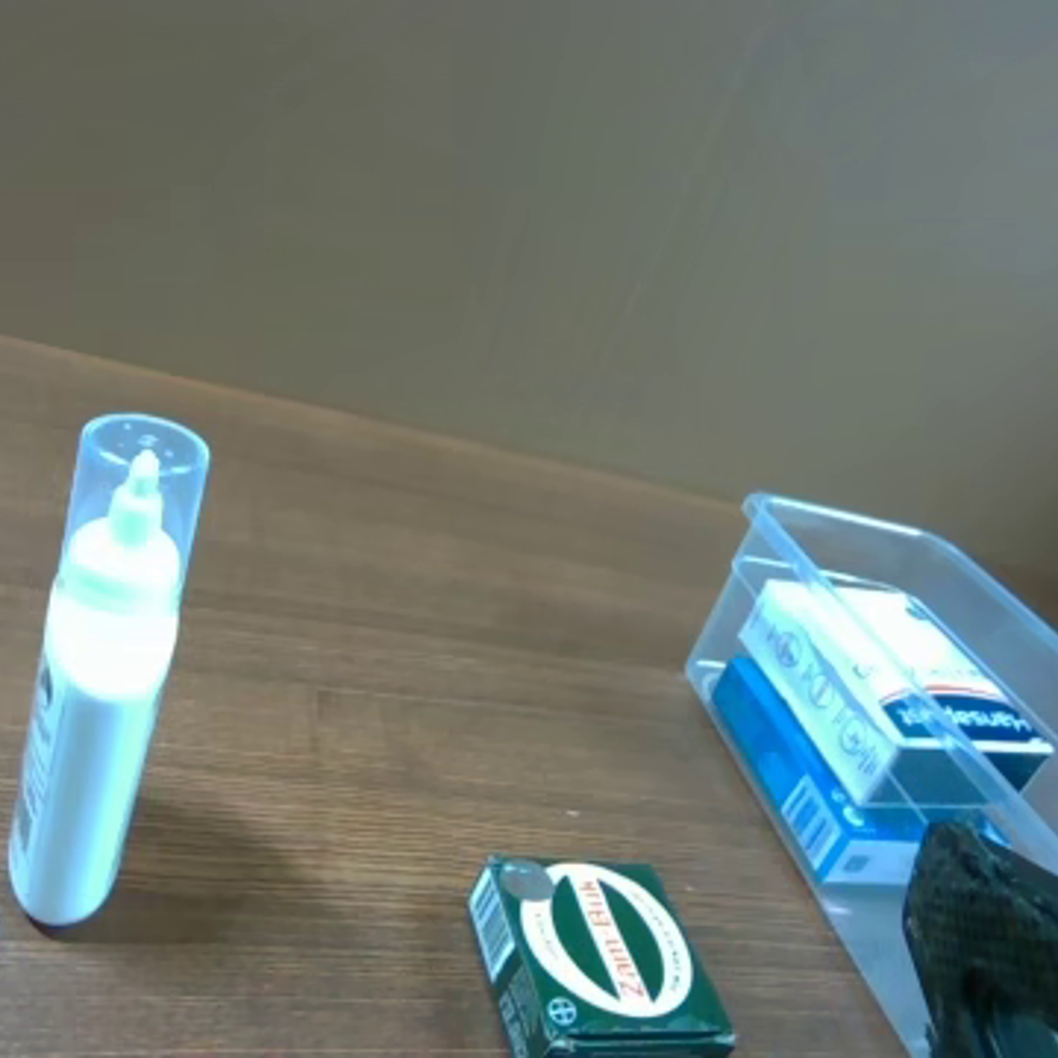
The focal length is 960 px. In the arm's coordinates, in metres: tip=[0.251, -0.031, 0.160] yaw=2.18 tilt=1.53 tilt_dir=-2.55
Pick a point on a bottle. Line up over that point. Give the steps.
Bottle: at (110, 642)
Going straight down, the gripper lands: below the picture
Offset right in the picture ≈ -0.059 m
Offset up in the picture ≈ 0.112 m
Picture right, in the arm's axes = (cos(yaw), sin(yaw)) = (cos(2.18), sin(2.18)) = (-0.572, 0.820)
Picture up, in the arm's axes = (-sin(yaw), cos(yaw)) = (-0.820, -0.572)
Move = offset right · picture right + offset up · picture up = -0.059 · (-0.572, 0.820) + 0.112 · (-0.820, -0.572) = (-0.058, -0.112) m
Goal = tip + move = (0.251, -0.031) + (-0.058, -0.112) = (0.193, -0.143) m
Distance to move = √((-0.058)² + (-0.112)²) = 0.126 m
Lined up to begin with (within 0.02 m)? 0.126 ≥ 0.02, so no
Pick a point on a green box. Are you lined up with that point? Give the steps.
Green box: at (601, 983)
Going straight down, the gripper lands: below the picture
Offset right in the picture ≈ 0.093 m
Offset up in the picture ≈ 0.109 m
Picture right, in the arm's axes = (cos(yaw), sin(yaw)) = (cos(2.18), sin(2.18)) = (-0.572, 0.820)
Picture up, in the arm's axes = (-sin(yaw), cos(yaw)) = (-0.820, -0.572)
Move = offset right · picture right + offset up · picture up = 0.093 · (-0.572, 0.820) + 0.109 · (-0.820, -0.572) = (-0.143, 0.014) m
Goal = tip + move = (0.251, -0.031) + (-0.143, 0.014) = (0.108, -0.017) m
Distance to move = √((-0.143)² + 0.014²) = 0.144 m
Lined up (within 0.02 m)? 0.144 ≥ 0.02, so no
